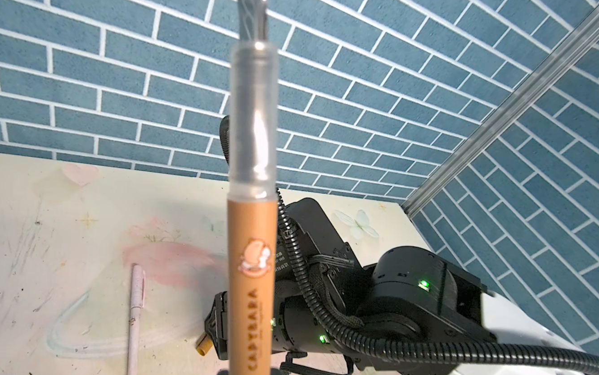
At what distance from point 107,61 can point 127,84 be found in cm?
3.7

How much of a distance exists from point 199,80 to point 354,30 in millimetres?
257

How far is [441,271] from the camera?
0.225 metres

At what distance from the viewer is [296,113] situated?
580 mm

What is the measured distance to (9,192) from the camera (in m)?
0.360

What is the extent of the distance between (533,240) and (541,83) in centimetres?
31.1

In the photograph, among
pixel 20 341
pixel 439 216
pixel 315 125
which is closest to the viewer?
pixel 20 341

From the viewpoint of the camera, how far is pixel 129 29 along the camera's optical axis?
1.235 ft

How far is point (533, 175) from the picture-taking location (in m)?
0.764

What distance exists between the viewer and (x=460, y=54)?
644 millimetres

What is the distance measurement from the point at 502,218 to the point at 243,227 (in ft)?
2.863

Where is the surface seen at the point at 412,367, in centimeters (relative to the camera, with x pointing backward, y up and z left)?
(-19.2, -10.2, -6.7)

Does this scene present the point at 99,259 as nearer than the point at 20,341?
No

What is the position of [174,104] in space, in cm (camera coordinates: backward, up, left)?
(-46.8, 12.3, 20.5)

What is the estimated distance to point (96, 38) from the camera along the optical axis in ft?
1.200

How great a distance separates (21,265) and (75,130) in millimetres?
206

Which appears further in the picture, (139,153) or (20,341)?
(139,153)

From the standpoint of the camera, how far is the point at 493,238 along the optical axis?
2.638 feet

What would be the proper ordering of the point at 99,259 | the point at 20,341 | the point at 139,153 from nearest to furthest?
the point at 20,341, the point at 99,259, the point at 139,153

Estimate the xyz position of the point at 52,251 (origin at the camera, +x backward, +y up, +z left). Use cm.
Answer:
(-34.0, -7.7, 32.1)

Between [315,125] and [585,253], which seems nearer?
[315,125]

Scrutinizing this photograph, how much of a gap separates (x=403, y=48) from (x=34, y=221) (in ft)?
2.085

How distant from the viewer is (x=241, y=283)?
63 millimetres
